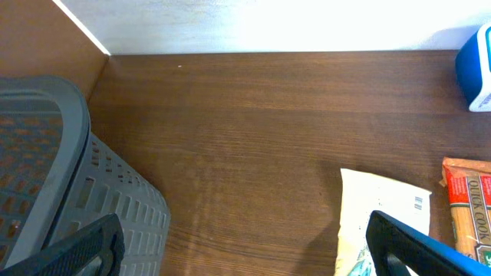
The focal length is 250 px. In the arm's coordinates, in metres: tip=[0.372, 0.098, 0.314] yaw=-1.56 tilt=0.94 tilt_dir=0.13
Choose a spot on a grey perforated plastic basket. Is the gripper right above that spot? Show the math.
Grey perforated plastic basket: at (57, 195)
Going straight down, the gripper lands at: (281, 256)
Error right in the image ≈ -0.137 m
Error up in the image ≈ 0.027 m
Image right, in the arm's axes = (cos(yaw), sin(yaw)) = (cos(-1.56), sin(-1.56)) = (0.011, -1.000)
Image up, in the arm's axes = (-sin(yaw), cos(yaw)) = (1.000, 0.011)
Move = error right * image right + error up * image up = -0.137 * (0.011, -1.000) + 0.027 * (1.000, 0.011) = (0.025, 0.137) m
Goal = tip + move = (0.372, 0.098) + (0.025, 0.137) = (0.397, 0.235) m
Length of the move = sqrt(0.025^2 + 0.137^2) = 0.139 m
Lined up (within 0.02 m)? 0.139 >= 0.02, so no
